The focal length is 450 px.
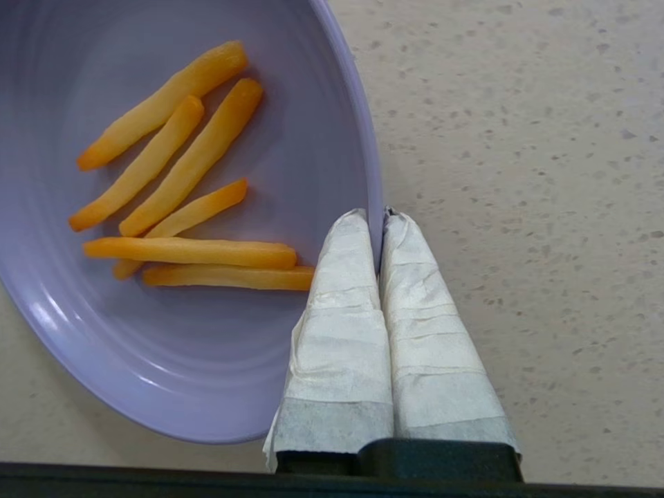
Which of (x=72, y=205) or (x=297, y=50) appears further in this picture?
(x=72, y=205)

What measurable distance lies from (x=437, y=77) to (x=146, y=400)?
0.185 metres

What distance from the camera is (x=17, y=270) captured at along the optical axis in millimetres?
209

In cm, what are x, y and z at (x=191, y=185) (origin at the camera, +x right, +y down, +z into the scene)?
(-5.7, -2.6, 18.3)

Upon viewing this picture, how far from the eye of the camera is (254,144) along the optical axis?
178mm

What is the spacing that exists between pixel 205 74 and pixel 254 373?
12.3cm

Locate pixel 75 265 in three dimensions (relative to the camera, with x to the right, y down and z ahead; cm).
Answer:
(-12.3, 0.8, 21.3)

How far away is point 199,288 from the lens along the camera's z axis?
0.659 ft

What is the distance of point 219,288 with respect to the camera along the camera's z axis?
19.8cm

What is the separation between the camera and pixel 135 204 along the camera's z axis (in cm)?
19.6

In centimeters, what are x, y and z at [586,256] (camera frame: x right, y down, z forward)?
(10.2, 0.3, 17.9)

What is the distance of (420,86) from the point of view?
0.171 meters

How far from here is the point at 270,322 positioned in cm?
19.2

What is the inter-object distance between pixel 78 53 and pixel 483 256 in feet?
0.626

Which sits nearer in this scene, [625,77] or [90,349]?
[625,77]

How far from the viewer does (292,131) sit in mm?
167

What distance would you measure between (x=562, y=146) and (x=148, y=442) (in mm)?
260

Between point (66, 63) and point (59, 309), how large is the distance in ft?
0.368

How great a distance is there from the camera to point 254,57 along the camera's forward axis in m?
0.167

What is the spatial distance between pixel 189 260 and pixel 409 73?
115mm
